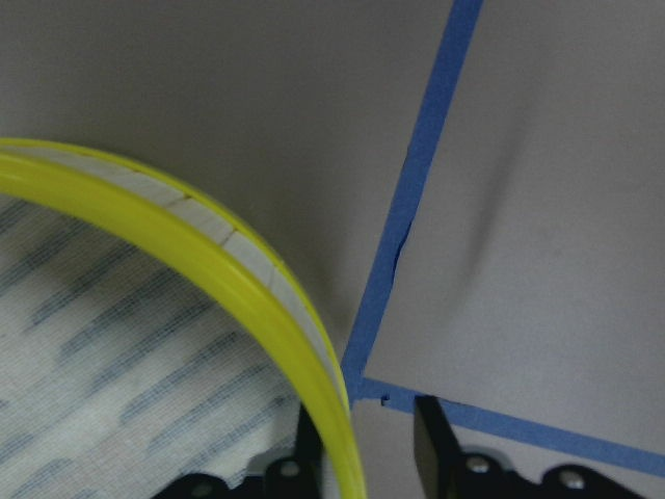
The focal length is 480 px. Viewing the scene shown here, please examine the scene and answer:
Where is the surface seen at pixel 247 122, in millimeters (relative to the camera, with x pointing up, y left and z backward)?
(43, 31, -165)

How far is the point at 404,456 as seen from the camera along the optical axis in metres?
0.193

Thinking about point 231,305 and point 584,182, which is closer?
point 231,305

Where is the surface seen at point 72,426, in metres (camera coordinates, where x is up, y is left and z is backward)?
(-0.061, 0.090, -0.161)

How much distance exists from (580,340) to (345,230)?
10.3 centimetres

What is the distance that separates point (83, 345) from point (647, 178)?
0.684 feet

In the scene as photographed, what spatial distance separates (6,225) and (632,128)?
21.4 cm

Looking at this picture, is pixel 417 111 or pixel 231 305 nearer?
pixel 231 305

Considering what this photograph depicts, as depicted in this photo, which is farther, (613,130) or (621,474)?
(621,474)

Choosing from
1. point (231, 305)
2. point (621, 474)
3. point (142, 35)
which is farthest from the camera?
point (621, 474)

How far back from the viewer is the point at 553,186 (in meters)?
0.177

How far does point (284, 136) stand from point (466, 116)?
6.5 centimetres

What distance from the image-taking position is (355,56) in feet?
0.536

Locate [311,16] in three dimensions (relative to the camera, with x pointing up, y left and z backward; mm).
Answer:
(77, 9, -160)

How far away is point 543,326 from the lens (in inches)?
7.37

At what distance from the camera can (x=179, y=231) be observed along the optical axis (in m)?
0.116

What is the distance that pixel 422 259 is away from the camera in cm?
17.9

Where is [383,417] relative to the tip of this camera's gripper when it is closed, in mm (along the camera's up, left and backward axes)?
(-7, -7, -30)

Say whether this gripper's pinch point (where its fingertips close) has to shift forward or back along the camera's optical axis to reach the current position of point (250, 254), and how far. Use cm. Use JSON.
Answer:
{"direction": "back", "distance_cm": 2.0}

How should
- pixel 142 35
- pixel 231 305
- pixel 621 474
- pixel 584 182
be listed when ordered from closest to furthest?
pixel 231 305
pixel 142 35
pixel 584 182
pixel 621 474

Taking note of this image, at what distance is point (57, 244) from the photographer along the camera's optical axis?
5.88 inches

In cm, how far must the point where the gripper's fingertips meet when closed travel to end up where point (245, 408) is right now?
4.4

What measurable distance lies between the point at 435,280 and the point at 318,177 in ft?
0.191

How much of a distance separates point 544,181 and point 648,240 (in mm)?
49

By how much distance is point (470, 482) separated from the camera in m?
0.106

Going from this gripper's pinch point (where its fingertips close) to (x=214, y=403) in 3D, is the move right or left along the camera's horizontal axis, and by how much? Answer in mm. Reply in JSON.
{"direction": "left", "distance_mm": 53}

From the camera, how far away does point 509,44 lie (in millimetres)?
166
